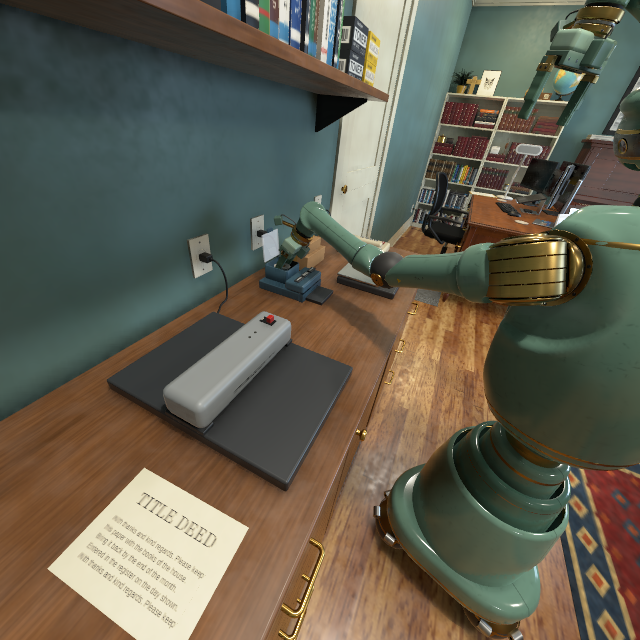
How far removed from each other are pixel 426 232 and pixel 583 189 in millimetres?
2434

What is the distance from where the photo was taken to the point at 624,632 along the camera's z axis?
0.948m

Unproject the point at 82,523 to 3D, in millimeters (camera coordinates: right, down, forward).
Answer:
(-331, 284, 397)

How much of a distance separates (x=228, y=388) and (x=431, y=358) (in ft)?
5.860

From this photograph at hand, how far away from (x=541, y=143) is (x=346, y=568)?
5177 mm

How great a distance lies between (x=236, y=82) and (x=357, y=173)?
1.182 m

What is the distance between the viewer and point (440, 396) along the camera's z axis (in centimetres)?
172.8

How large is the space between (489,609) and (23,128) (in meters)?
1.468

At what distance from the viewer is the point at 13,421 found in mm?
507

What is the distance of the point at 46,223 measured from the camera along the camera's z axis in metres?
0.500

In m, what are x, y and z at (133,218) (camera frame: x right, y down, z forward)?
(-0.414, -0.225, 0.633)

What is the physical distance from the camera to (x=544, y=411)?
0.515m

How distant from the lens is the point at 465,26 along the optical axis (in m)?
3.567

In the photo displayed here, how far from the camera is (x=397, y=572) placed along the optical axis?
1.020 metres

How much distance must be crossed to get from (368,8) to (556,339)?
64.13 inches

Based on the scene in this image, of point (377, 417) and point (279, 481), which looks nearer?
point (279, 481)

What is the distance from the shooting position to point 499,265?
17.14 inches

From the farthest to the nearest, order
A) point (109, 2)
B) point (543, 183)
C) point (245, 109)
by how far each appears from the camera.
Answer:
point (543, 183)
point (245, 109)
point (109, 2)

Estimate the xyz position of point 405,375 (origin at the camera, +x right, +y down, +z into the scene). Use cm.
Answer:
(55.4, 36.0, 184.6)

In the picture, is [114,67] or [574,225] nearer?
[574,225]

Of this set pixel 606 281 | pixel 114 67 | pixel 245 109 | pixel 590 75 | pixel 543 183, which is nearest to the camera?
pixel 606 281

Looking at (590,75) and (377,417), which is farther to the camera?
(377,417)

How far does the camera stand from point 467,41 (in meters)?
3.693
